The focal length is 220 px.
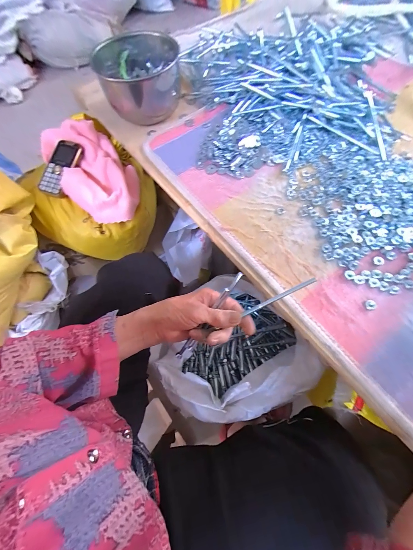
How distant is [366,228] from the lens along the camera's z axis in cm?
34.5

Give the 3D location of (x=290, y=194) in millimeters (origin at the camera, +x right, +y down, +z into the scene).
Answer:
(148, -142, 381)

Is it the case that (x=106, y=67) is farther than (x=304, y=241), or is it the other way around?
(x=106, y=67)

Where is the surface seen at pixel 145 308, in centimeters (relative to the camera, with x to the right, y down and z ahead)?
(-8.7, 4.8, 30.5)

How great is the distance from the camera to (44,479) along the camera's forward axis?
7.38 inches

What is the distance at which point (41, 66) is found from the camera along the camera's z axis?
4.177 feet

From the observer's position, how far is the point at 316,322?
11.68 inches

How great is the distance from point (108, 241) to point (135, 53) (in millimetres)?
434

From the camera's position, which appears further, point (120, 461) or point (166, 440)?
point (166, 440)

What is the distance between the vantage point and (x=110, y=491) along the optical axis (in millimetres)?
218

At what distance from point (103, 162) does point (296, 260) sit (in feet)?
1.479

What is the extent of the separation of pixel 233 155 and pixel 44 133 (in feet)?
1.377

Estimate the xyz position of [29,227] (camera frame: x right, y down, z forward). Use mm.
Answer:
(-372, -100, 454)

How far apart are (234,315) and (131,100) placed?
0.501m

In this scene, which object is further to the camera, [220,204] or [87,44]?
[87,44]

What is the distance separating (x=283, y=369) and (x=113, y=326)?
0.292 meters

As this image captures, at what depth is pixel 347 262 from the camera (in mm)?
326

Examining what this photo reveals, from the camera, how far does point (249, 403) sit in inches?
15.10

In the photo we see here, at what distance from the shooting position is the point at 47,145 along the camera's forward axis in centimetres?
48.2

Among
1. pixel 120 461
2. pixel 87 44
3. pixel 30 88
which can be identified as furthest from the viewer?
pixel 87 44

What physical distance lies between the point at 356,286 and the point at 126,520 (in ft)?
1.254

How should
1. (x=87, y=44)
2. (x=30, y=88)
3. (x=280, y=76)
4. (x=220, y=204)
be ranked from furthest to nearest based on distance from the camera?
(x=87, y=44) > (x=30, y=88) > (x=280, y=76) > (x=220, y=204)

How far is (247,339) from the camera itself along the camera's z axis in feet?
1.662
